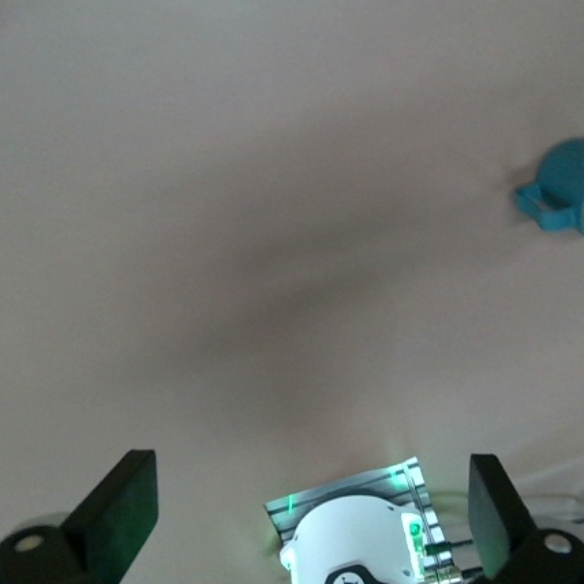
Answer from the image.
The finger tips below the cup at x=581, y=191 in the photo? yes
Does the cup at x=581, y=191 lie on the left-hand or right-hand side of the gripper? right
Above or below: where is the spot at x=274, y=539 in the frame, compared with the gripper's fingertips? below
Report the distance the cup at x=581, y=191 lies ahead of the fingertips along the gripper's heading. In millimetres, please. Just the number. 271
